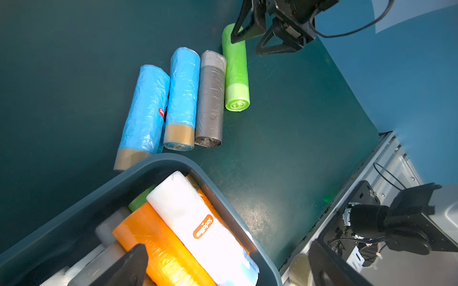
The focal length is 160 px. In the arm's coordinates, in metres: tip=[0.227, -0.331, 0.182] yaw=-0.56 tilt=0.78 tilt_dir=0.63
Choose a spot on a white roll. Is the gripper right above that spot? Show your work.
White roll: at (181, 203)
Going straight down, the gripper lands at: (198, 222)
Gap right in the picture ≈ -0.020 m
Gap up in the picture ≈ 0.018 m
Picture right, in the arm's axes = (cos(yaw), sin(yaw)) = (cos(-0.56), sin(-0.56)) = (0.847, -0.531)
Picture up, in the arm's axes = (-sin(yaw), cos(yaw)) = (0.531, 0.847)
Move = gap right * picture right + gap up * picture up = -0.020 * (0.847, -0.531) + 0.018 * (0.531, 0.847) = (-0.007, 0.026) m
New position = tip + move = (0.227, -0.331) + (-0.007, 0.026) = (0.220, -0.305) m
Distance to move = sqrt((-0.007)^2 + 0.026^2) = 0.027 m
Lined up (within 0.02 m)? 0.027 >= 0.02, so no
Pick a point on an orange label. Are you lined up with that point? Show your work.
Orange label: at (203, 227)
Going straight down, the gripper lands at: (198, 222)
Gap right in the picture ≈ 0.005 m
Gap up in the picture ≈ -0.005 m
Picture right, in the arm's axes = (cos(yaw), sin(yaw)) = (cos(-0.56), sin(-0.56)) = (0.847, -0.531)
Picture up, in the arm's axes = (-sin(yaw), cos(yaw)) = (0.531, 0.847)
Move = gap right * picture right + gap up * picture up = 0.005 * (0.847, -0.531) + (-0.005) * (0.531, 0.847) = (0.002, -0.007) m
New position = tip + move = (0.227, -0.331) + (0.002, -0.007) = (0.229, -0.338) m
Distance to move = sqrt(0.002^2 + (-0.007)^2) = 0.007 m
Lined up (within 0.02 m)? 0.007 < 0.02, so yes
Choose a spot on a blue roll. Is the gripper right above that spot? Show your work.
Blue roll: at (146, 106)
Going straight down, the gripper lands at: (198, 222)
Gap right in the picture ≈ -0.070 m
Gap up in the picture ≈ 0.138 m
Picture right, in the arm's axes = (cos(yaw), sin(yaw)) = (cos(-0.56), sin(-0.56)) = (0.847, -0.531)
Picture up, in the arm's axes = (-sin(yaw), cos(yaw)) = (0.531, 0.847)
Move = gap right * picture right + gap up * picture up = -0.070 * (0.847, -0.531) + 0.138 * (0.531, 0.847) = (0.014, 0.154) m
New position = tip + move = (0.227, -0.331) + (0.014, 0.154) = (0.241, -0.177) m
Distance to move = sqrt(0.014^2 + 0.154^2) = 0.155 m
Lined up (within 0.02 m)? 0.155 >= 0.02, so no
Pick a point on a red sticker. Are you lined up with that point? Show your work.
Red sticker: at (161, 112)
Going straight down, the gripper lands at: (198, 222)
Gap right in the picture ≈ -0.050 m
Gap up in the picture ≈ 0.135 m
Picture right, in the arm's axes = (cos(yaw), sin(yaw)) = (cos(-0.56), sin(-0.56)) = (0.847, -0.531)
Picture up, in the arm's axes = (-sin(yaw), cos(yaw)) = (0.531, 0.847)
Move = gap right * picture right + gap up * picture up = -0.050 * (0.847, -0.531) + 0.135 * (0.531, 0.847) = (0.029, 0.141) m
New position = tip + move = (0.227, -0.331) + (0.029, 0.141) = (0.256, -0.190) m
Distance to move = sqrt(0.029^2 + 0.141^2) = 0.144 m
Lined up (within 0.02 m)? 0.144 >= 0.02, so no
